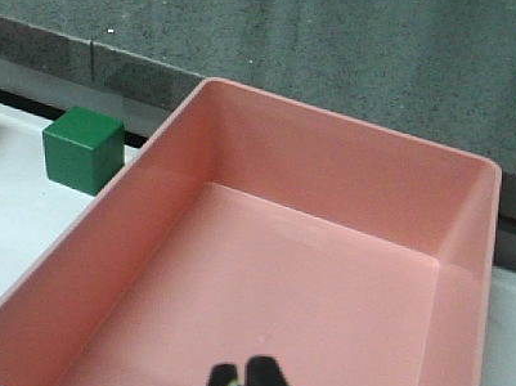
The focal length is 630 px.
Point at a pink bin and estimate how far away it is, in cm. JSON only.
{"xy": [314, 238], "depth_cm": 52.8}
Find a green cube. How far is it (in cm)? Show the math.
Location: (85, 140)
Edges: (70, 185), (94, 112)
Size in pixels = sqrt((94 - 70)^2 + (185 - 112)^2) = 77 px
Physical size ≈ 6.5 cm
Depth = focal length * physical size / size in pixels = 630 * 6.5 / 77 = 53.2 cm
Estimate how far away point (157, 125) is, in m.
0.565
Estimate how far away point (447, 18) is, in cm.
68.7
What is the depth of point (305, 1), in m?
0.667
